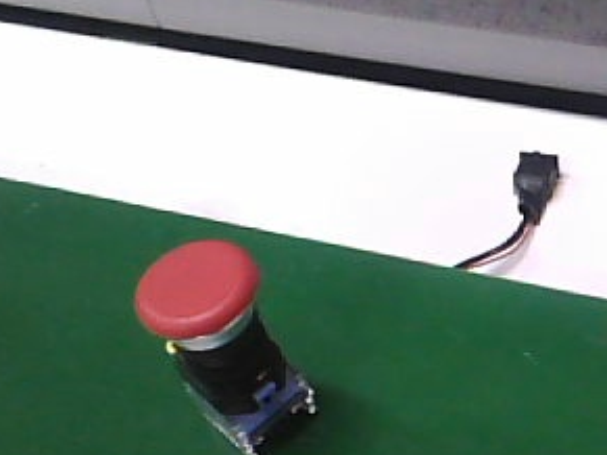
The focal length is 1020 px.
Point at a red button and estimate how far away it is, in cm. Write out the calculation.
Position in the image: (199, 286)
Endpoints: (144, 325), (248, 255)
Size in the image = sqrt((248 - 144)^2 + (325 - 255)^2) = 125 px
Actual size ≈ 3.5 cm
Depth = focal length * actual size / size in the image = 1020 * 3.5 / 125 = 28.6 cm
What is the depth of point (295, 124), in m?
0.588
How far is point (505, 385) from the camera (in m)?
0.362
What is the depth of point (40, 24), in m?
0.699
